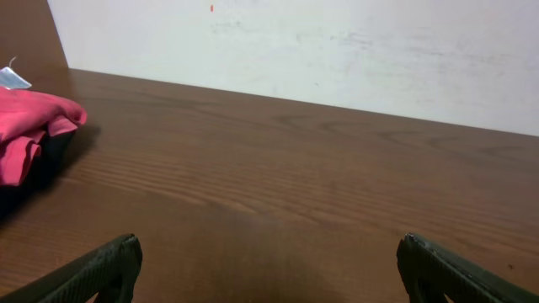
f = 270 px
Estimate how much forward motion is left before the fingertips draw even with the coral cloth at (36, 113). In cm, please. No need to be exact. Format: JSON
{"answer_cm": 23}

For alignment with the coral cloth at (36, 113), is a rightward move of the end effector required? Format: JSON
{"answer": false}

